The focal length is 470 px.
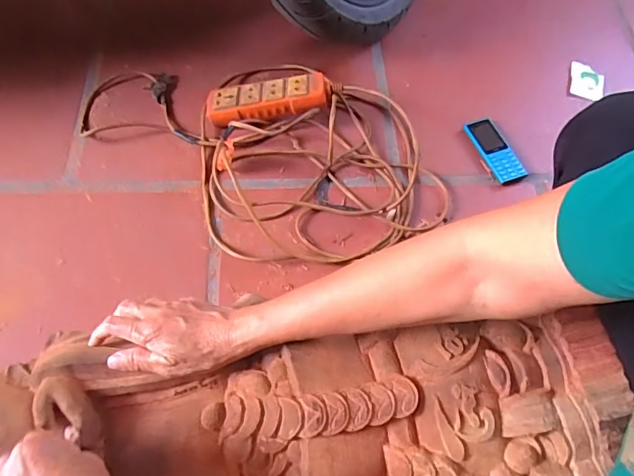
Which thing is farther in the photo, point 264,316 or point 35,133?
point 35,133

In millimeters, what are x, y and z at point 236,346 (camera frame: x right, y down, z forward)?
(-72, 97, 421)

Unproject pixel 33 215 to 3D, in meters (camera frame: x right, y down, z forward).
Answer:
(-0.420, -0.034, 0.698)

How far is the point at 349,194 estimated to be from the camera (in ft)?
2.43

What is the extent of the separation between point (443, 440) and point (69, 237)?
22.72 inches

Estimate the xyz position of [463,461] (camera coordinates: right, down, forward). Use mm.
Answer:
(123, 187, 395)

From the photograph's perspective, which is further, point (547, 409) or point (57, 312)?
point (57, 312)

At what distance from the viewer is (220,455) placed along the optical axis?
1.444 ft

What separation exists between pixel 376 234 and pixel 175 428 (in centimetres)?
38.9

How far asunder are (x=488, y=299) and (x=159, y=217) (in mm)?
532

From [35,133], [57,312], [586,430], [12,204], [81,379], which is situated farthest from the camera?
[35,133]

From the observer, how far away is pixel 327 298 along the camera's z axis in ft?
1.25

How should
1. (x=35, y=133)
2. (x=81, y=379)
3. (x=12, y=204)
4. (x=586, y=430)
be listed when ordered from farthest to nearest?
(x=35, y=133), (x=12, y=204), (x=81, y=379), (x=586, y=430)

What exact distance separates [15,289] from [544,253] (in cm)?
66.6

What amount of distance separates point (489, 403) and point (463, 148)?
0.50 m

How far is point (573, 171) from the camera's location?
41.2 cm

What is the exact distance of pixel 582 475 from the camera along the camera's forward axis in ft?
1.27

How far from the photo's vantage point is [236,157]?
758 millimetres

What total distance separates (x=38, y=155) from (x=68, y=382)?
0.48m

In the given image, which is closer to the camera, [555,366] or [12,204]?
[555,366]

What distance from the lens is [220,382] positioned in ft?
1.54

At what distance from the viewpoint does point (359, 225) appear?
0.71m

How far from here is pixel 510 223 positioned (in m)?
0.30
